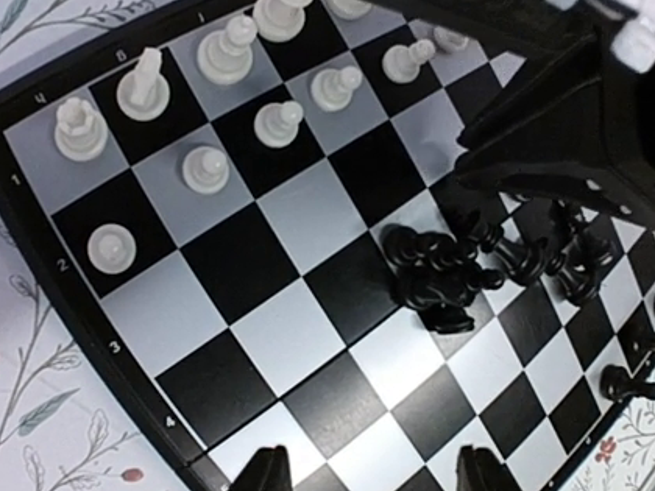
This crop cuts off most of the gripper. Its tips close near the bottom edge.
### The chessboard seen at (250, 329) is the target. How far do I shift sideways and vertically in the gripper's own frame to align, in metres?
0.043 metres to the left, then 0.028 metres down

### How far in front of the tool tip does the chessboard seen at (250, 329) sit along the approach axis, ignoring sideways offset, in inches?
3.1 inches

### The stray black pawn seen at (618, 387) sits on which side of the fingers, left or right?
right

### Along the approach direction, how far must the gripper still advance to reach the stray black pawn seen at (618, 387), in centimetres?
12.1 centimetres

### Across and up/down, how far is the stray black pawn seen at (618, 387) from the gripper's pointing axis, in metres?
0.128 metres to the right, then 0.108 metres down

